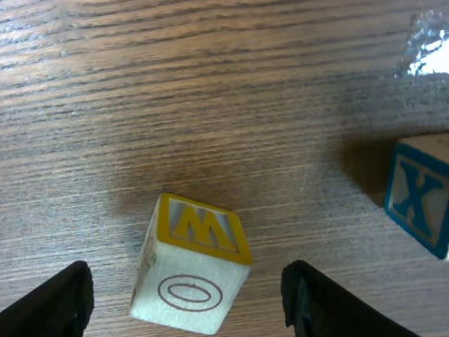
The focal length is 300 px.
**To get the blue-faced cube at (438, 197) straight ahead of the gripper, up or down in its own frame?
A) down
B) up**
B)

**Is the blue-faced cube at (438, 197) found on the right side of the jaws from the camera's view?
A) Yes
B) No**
A)

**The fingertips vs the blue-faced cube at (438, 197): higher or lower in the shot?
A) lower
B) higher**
A)

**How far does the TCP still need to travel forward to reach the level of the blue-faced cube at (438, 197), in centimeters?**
0.7cm

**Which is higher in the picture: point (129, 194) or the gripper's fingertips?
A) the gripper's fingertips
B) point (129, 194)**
B)

